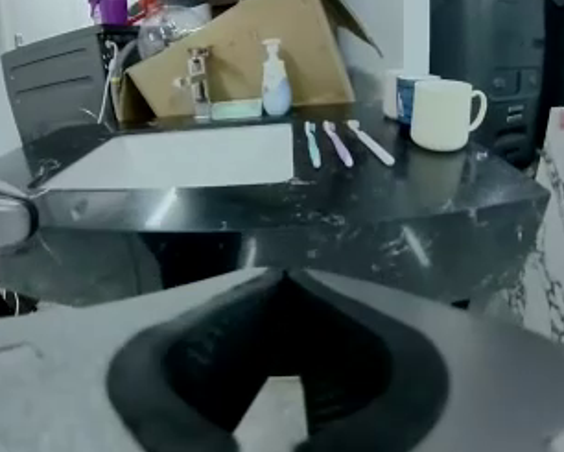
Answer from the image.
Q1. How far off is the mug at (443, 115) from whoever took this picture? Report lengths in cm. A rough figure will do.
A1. About 32 cm.

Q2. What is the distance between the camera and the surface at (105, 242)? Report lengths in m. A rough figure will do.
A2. About 0.29 m.

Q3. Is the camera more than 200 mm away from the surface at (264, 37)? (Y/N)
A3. Y.

